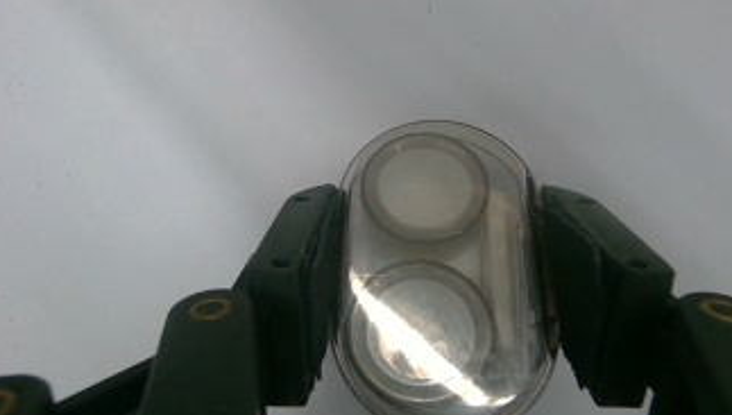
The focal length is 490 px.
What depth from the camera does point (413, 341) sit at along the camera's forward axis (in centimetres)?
7.3

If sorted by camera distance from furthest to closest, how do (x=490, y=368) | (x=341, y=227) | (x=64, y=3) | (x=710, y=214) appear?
(x=64, y=3) → (x=710, y=214) → (x=341, y=227) → (x=490, y=368)

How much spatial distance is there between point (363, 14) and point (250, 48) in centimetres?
3.4

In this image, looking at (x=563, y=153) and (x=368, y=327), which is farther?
(x=563, y=153)

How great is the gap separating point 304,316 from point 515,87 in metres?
0.09

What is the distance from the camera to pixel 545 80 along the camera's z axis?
135 millimetres

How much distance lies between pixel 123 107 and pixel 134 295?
5.3 centimetres

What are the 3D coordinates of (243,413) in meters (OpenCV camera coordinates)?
(-0.013, 0.021, 0.051)

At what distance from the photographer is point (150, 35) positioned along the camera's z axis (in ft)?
0.48

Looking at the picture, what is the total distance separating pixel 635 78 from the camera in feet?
0.44

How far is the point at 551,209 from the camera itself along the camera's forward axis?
0.09 m

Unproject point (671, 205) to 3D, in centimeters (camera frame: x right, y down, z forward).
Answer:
(8.2, -0.1, 12.6)

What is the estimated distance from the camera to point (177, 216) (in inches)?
5.32

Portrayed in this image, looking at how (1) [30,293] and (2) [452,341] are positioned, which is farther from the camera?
(1) [30,293]

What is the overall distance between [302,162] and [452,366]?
0.08 metres

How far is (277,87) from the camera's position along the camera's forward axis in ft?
0.46

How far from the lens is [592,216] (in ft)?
0.27

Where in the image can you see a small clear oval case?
(438,291)
